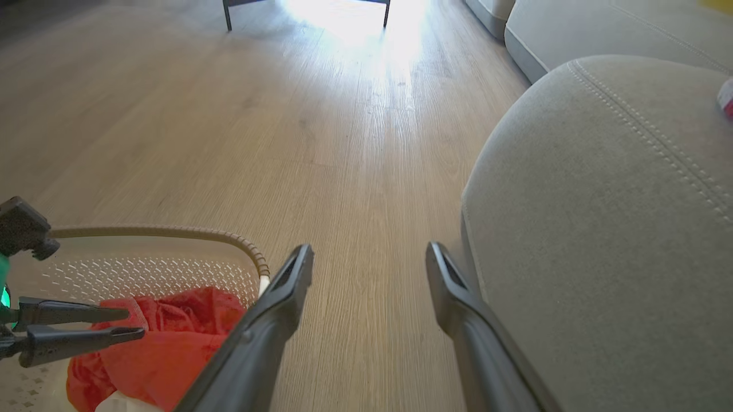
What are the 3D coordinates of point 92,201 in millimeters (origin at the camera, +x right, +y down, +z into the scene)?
(-487, -5, 492)

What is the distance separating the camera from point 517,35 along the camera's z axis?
1.11 metres

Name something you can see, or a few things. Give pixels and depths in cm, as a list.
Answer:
- seat (601,229): 20.1 cm
- wooden floor (286,142): 66.3 cm

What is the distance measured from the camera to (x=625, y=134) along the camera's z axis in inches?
7.97

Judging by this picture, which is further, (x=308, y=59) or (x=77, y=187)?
(x=308, y=59)

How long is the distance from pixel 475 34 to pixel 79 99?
1.60m

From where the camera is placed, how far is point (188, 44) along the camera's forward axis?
96.9 centimetres

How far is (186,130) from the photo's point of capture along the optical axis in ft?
2.14

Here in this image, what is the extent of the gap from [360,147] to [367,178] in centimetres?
11.0

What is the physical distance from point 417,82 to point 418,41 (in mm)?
414

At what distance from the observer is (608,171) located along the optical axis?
0.674 feet

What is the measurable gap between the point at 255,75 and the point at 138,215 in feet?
1.88

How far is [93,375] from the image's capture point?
26.8 cm

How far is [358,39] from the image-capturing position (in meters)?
1.17

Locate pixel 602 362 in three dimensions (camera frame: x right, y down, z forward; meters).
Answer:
(0.158, 0.105, 0.181)

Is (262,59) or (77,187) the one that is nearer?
(77,187)

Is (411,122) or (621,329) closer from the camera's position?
(621,329)

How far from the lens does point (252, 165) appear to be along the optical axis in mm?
598
